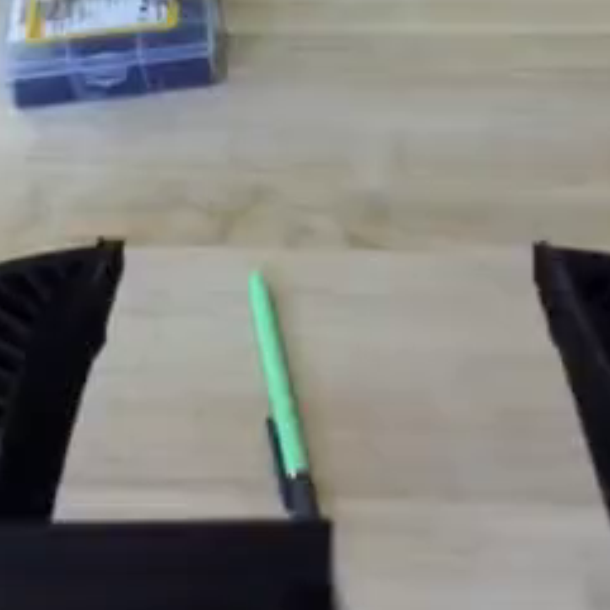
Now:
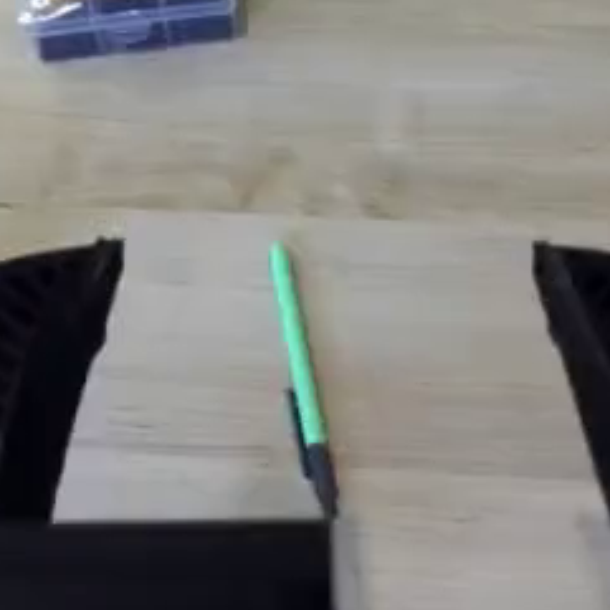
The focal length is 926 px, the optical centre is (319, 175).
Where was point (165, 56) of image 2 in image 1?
[143, 102]
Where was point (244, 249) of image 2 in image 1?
[222, 280]
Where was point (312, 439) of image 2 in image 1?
[293, 467]
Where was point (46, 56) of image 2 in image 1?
[21, 103]
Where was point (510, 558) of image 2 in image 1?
[514, 593]
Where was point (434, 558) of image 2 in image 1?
[430, 595]
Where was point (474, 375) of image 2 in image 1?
[467, 402]
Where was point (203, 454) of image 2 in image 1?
[174, 490]
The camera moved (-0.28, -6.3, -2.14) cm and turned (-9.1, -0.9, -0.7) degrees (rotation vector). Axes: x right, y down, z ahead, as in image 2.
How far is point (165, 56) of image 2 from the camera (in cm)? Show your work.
Same point in image 1: (143, 102)
Lens distortion: small
Without the rotation = (143, 102) rotated by (9.1, 0.9, 0.7) degrees = (156, -51)
Shift in y = -51 - 56 = -107 px
Pixels from centre = -51 - 175 = -226 px
Depth = (focal length * move down - pixels from centre * move ahead) / shift = (926 * (-6.3) - (-226) * (-2.14)) / (-107) = (-5833.8 - 483.64) / (-107) = -6317.44 / (-107) = 59.0 cm
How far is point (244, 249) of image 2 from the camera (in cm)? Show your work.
Same point in image 1: (222, 280)
Lens distortion: small
Without the rotation = (222, 280) rotated by (9.1, 0.9, 0.7) degrees = (237, 131)
Shift in y = 131 - 249 = -118 px
Pixels from centre = 131 - 175 = -44 px
Depth = (focal length * move down - pixels from centre * move ahead) / shift = (926 * (-6.3) - (-44) * (-2.14)) / (-118) = (-5833.8 - 94.16) / (-118) = -5927.96 / (-118) = 50.2 cm
